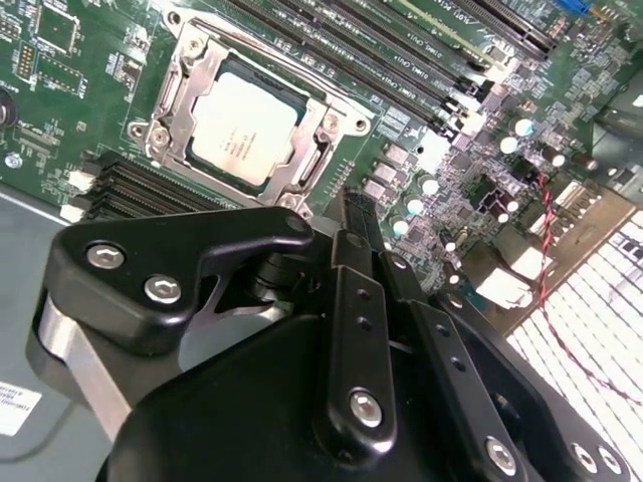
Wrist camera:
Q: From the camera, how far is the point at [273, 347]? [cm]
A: 7.8 cm
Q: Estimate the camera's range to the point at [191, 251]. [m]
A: 0.086 m
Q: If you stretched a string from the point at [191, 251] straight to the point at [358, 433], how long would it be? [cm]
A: 5.0 cm
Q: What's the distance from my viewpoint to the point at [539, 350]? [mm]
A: 183 mm
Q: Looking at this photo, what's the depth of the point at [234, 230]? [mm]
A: 101 mm
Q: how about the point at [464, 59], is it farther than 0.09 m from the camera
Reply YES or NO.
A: YES
